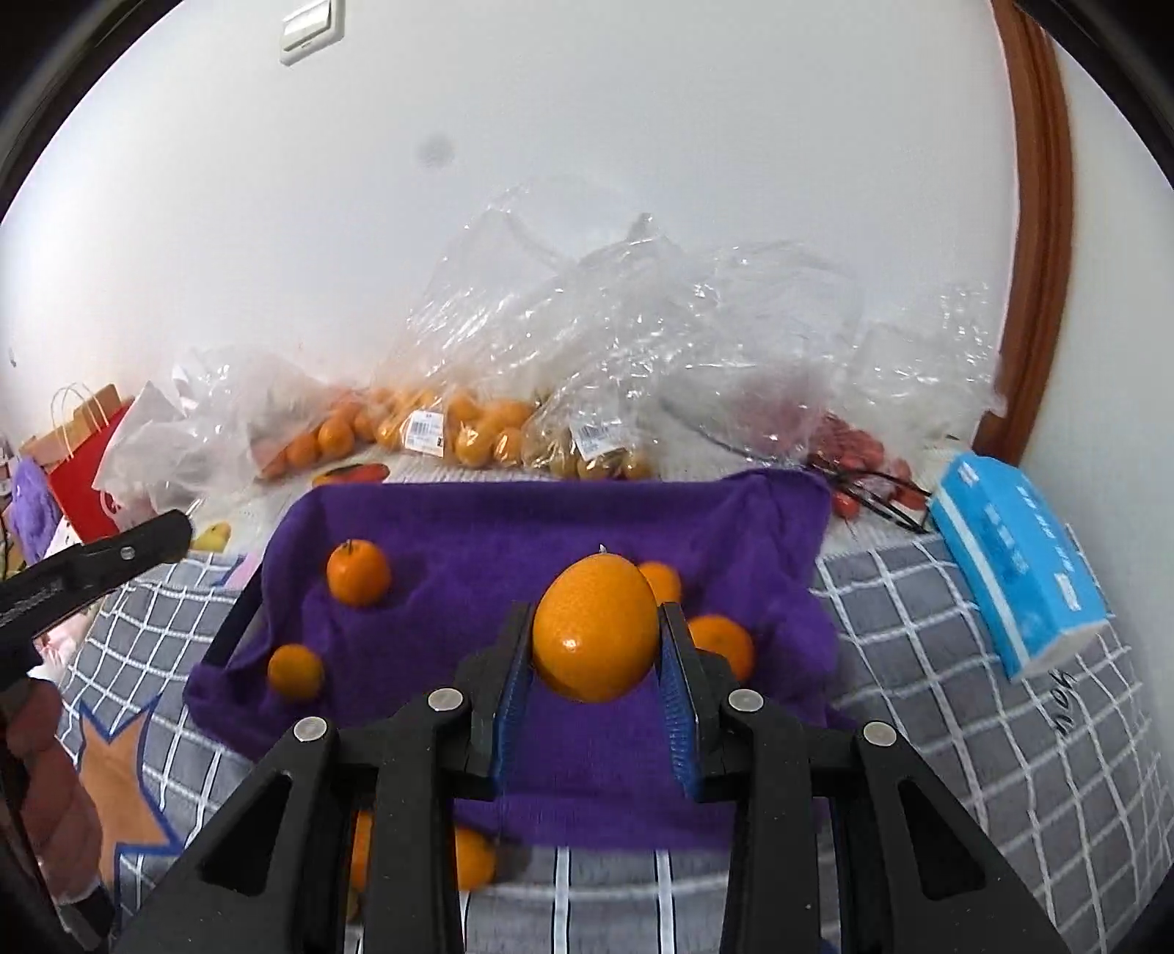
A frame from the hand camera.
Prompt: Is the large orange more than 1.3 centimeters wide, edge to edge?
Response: yes

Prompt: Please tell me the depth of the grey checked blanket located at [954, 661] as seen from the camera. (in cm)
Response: 18.7

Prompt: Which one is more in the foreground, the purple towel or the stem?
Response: stem

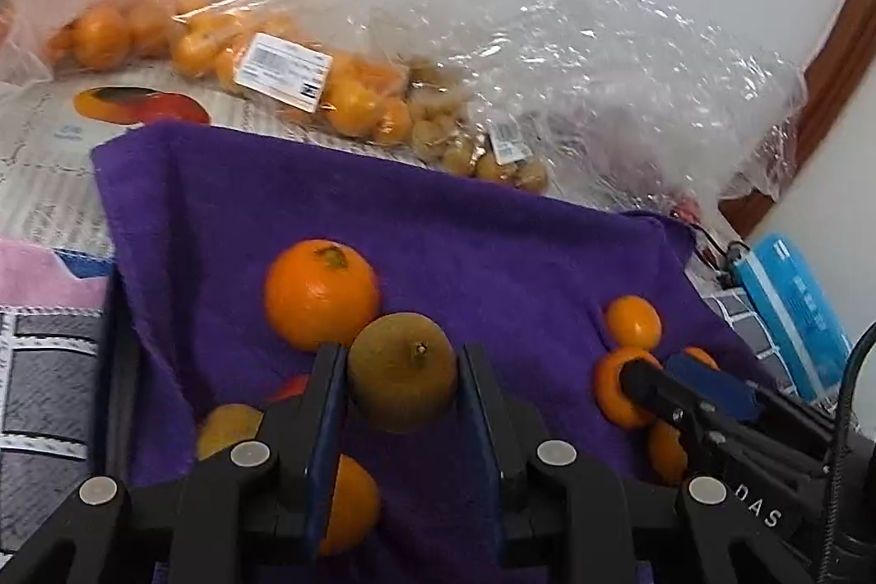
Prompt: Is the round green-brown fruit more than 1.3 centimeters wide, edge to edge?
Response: yes

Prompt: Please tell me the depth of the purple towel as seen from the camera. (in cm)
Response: 28.2

